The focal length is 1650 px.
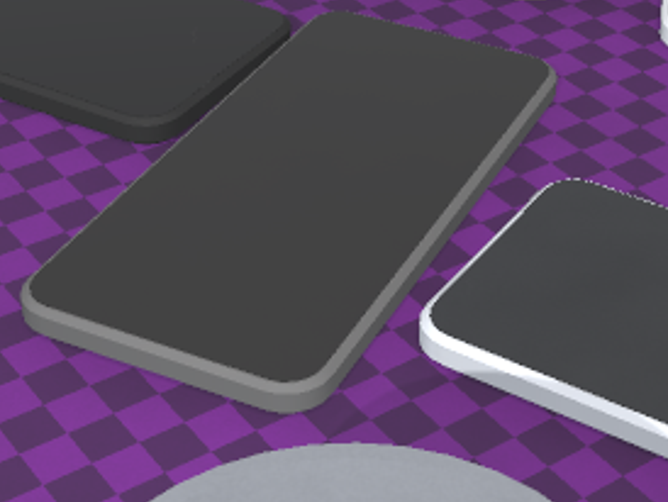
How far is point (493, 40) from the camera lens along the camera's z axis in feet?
1.553

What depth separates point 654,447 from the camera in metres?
0.331

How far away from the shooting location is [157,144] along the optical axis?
1.399 feet

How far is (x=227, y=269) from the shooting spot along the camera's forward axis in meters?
0.370
